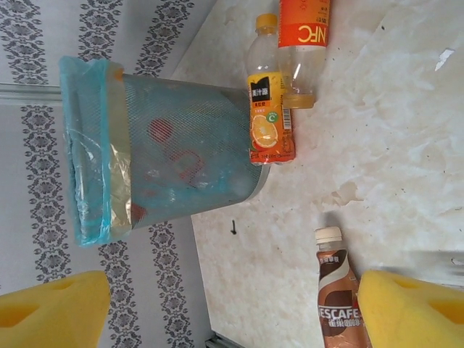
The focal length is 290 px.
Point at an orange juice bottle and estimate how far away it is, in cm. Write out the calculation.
Position in the image: (271, 134)
Opposite edges: (260, 15), (273, 162)
Apparent size = sqrt((273 - 260)**2 + (162 - 15)**2) = 148 px
True size ~ 20.2 cm
Depth = focal length * true size / apparent size = 290 * 20.2 / 148 = 39.6 cm
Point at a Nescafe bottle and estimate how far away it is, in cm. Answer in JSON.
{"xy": [342, 322], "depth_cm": 31.0}
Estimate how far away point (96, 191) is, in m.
0.312
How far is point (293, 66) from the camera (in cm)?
34.5
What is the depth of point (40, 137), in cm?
71.7
